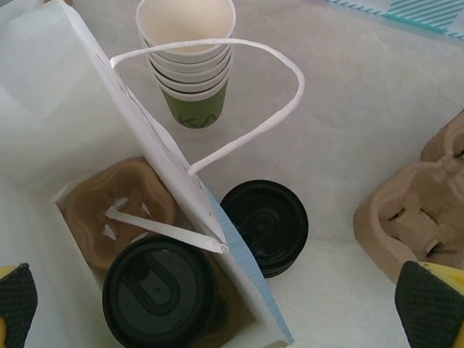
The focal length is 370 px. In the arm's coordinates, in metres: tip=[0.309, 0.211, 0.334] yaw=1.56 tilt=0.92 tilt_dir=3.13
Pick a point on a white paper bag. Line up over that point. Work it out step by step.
White paper bag: at (24, 115)
Where the gripper would land: (213, 313)
Gap right in the picture ≈ -0.130 m
Gap up in the picture ≈ 0.123 m
Picture right, in the arm's axes = (cos(yaw), sin(yaw)) = (cos(1.56), sin(1.56)) = (0.011, 1.000)
Picture up, in the arm's axes = (-sin(yaw), cos(yaw)) = (-1.000, 0.011)
Move = gap right × picture right + gap up × picture up = -0.130 × (0.011, 1.000) + 0.123 × (-1.000, 0.011) = (-0.124, -0.129) m
New position = tip + move = (0.309, 0.211) + (-0.124, -0.129) = (0.185, 0.082) m
Distance to move = √((-0.124)² + (-0.129)²) = 0.179 m
Lined up already (within 0.02 m)? 0.179 ≥ 0.02, so no
